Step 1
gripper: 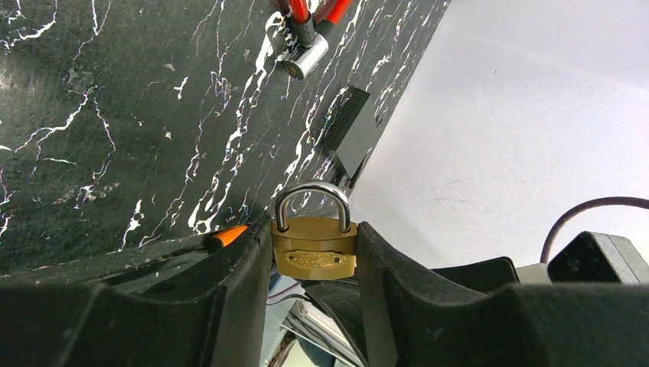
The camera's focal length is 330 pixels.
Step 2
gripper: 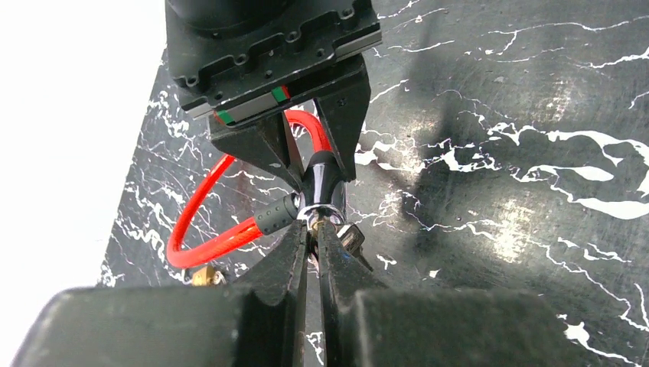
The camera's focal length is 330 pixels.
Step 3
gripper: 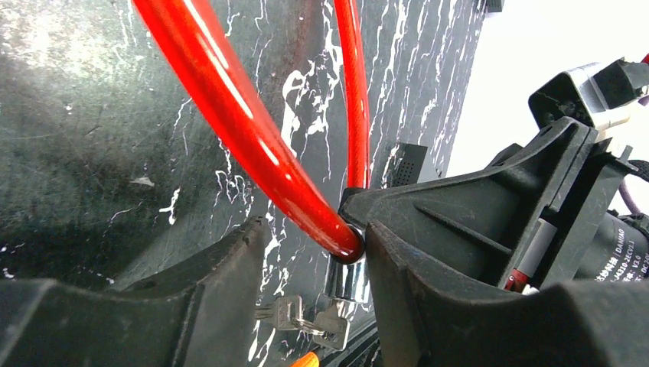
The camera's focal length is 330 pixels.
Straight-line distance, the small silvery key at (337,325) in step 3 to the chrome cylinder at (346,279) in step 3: 23 millimetres.
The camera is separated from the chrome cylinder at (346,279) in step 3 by 157 millimetres.
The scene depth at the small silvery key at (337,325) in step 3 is 160 millimetres.
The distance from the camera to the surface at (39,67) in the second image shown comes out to 509 millimetres.
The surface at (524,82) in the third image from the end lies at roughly 692 millimetres from the camera.
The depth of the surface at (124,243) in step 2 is 565 millimetres.
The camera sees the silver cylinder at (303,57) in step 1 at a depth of 297 millimetres.
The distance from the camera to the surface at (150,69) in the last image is 122 millimetres.
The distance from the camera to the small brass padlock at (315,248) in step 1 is 141 millimetres.
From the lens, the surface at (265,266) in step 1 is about 123 millimetres away.
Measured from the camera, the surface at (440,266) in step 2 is 205 millimetres away.
